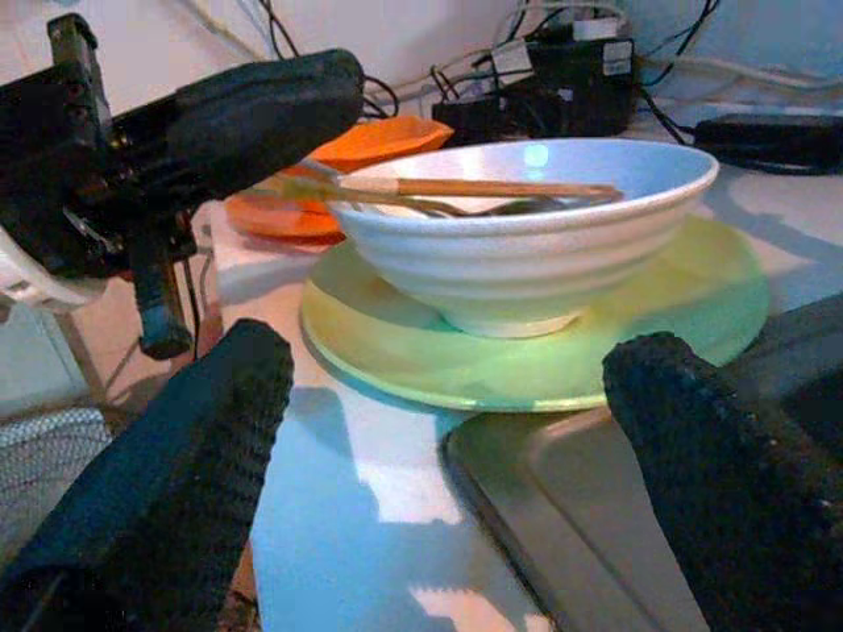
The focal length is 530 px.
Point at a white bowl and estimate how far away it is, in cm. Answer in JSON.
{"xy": [505, 277], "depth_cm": 17.5}
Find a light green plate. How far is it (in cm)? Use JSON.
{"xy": [701, 290], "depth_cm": 23.5}
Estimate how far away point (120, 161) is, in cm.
15.9
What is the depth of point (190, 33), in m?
0.654
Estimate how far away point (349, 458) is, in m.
0.186
